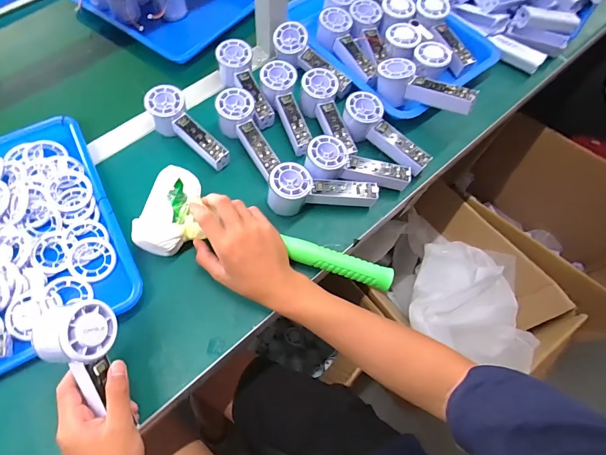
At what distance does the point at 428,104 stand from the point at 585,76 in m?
0.74

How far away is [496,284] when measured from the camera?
33.18 inches

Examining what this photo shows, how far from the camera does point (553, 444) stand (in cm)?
25.4

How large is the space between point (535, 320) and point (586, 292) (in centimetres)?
17.8

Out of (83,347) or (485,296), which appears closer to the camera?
(83,347)

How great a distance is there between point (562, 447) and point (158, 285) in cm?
41.8

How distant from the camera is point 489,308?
842mm

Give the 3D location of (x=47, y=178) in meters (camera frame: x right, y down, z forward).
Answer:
(-0.363, -0.069, 0.478)

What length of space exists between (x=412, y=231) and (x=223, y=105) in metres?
0.70

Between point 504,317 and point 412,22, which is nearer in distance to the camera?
point 412,22

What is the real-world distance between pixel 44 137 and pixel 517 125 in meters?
1.25

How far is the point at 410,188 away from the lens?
56.2 cm

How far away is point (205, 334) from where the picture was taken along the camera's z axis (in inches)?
17.04

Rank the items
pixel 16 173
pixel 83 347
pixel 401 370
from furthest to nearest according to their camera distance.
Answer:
pixel 16 173
pixel 401 370
pixel 83 347

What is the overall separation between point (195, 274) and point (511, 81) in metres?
0.64

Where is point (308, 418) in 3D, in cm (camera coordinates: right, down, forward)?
(0.8, 34.5, 65.1)

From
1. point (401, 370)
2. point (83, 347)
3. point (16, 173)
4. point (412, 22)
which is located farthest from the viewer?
point (412, 22)

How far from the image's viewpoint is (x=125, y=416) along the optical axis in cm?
33.6

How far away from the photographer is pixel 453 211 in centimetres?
93.7

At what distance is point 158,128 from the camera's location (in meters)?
0.55

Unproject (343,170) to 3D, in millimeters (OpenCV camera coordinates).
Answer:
(56, -80, 513)

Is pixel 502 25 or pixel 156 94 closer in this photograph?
pixel 156 94

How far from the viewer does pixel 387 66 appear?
57.6 centimetres
